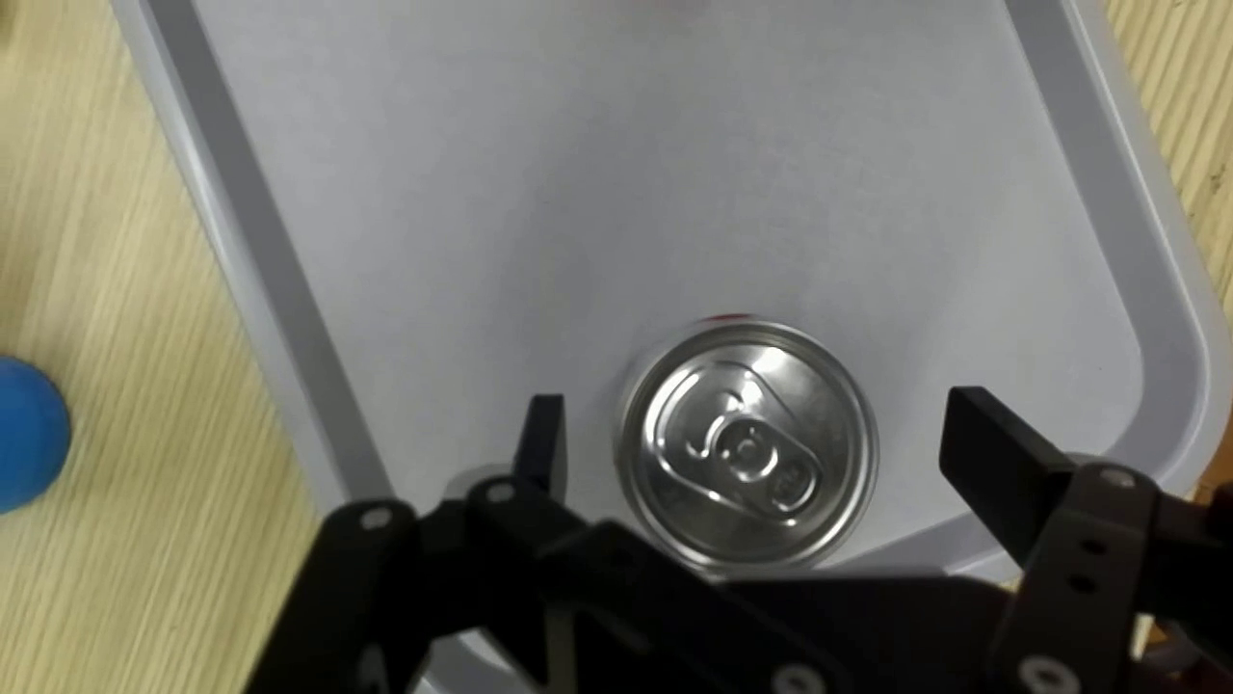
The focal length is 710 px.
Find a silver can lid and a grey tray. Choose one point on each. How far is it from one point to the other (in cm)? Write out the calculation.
Silver can lid: pixel (747, 437), depth: about 24.7 cm
Grey tray: pixel (511, 181), depth: about 25.3 cm
Offset in the image plane: about 12.3 cm
Depth offset = 25.3 - 24.7 = 0.6 cm
Distance = sqrt(offset in the image plane^2 + depth offset^2) = sqrt(12.3^2 + 0.6^2) = 12.3 cm
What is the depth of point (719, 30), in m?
0.25
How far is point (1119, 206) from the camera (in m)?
0.25
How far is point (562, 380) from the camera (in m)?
0.25
